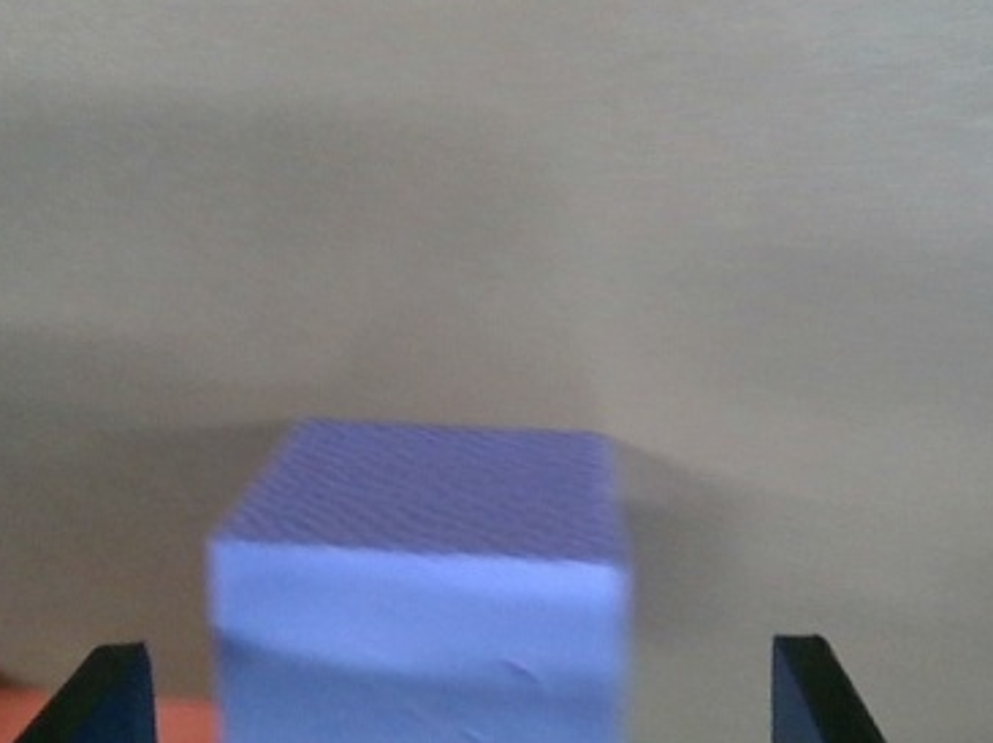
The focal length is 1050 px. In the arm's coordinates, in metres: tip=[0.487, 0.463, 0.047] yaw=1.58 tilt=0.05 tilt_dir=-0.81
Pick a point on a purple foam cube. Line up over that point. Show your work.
Purple foam cube: at (421, 584)
Spot straight below the gripper: (463, 657)
Offset right in the image ≈ -0.005 m
Offset up in the image ≈ 0.017 m
Image right, in the arm's axes = (cos(yaw), sin(yaw)) = (cos(1.58), sin(1.58)) = (-0.009, 1.000)
Image up, in the arm's axes = (-sin(yaw), cos(yaw)) = (-1.000, -0.009)
Move = offset right · image right + offset up · image up = -0.005 · (-0.009, 1.000) + 0.017 · (-1.000, -0.009) = (-0.017, -0.005) m
Target = tip + move = (0.487, 0.463) + (-0.017, -0.005) = (0.470, 0.458) m
Distance to move = √((-0.017)² + (-0.005)²) = 0.018 m
Lined up before moving (within 0.02 m)? 0.018 < 0.02, so yes
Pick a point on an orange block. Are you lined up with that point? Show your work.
Orange block: at (185, 738)
Spot straight below the gripper: (463, 657)
Offset right in the image ≈ -0.061 m
Offset up in the image ≈ -0.041 m
Image right, in the arm's axes = (cos(yaw), sin(yaw)) = (cos(1.58), sin(1.58)) = (-0.009, 1.000)
Image up, in the arm's axes = (-sin(yaw), cos(yaw)) = (-1.000, -0.009)
Move = offset right · image right + offset up · image up = -0.061 · (-0.009, 1.000) + (-0.041) · (-1.000, -0.009) = (0.042, -0.061) m
Target = tip + move = (0.487, 0.463) + (0.042, -0.061) = (0.529, 0.402) m
Distance to move = √(0.042² + (-0.061)²) = 0.074 m
Lined up (within 0.02 m)? 0.074 ≥ 0.02, so no
